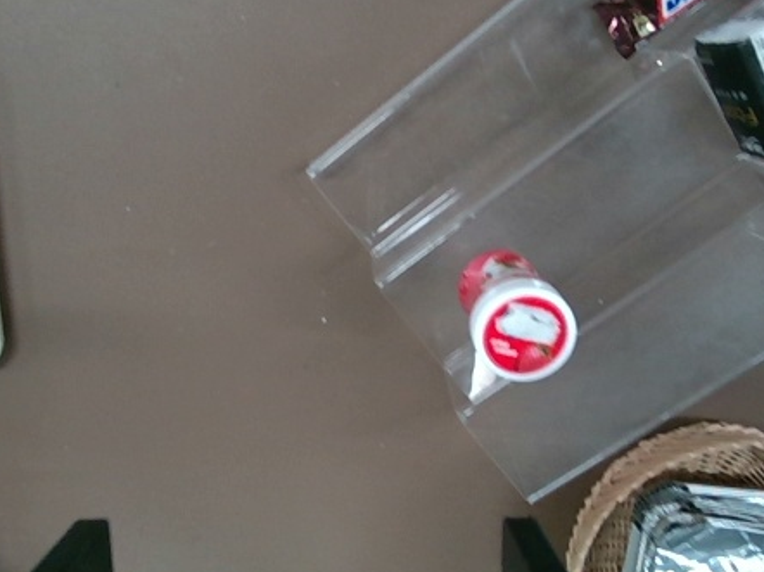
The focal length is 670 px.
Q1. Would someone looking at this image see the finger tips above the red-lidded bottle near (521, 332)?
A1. no

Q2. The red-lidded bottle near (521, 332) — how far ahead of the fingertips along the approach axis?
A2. 20.1 cm

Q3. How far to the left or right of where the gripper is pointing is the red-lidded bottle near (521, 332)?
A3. 9.8 cm right

